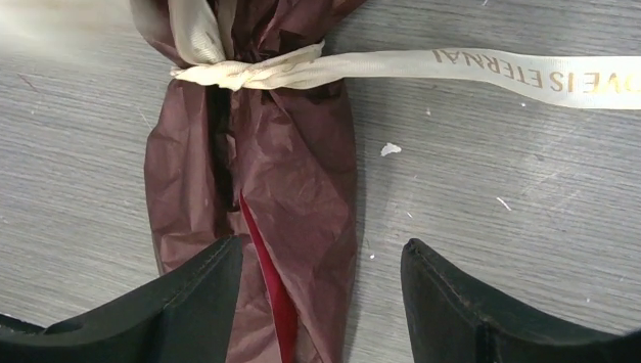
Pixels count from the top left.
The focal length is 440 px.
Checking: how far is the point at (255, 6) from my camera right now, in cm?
That's 18.2 centimeters.
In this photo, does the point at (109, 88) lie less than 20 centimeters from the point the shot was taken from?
no
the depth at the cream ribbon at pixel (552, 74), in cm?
20.4 centimeters, roughly.
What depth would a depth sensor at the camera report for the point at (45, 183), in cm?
About 29.3 centimeters.
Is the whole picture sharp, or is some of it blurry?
Mostly sharp, blurry at top left
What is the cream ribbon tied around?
Crinkled dark maroon wrapping
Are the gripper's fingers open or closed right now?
Open
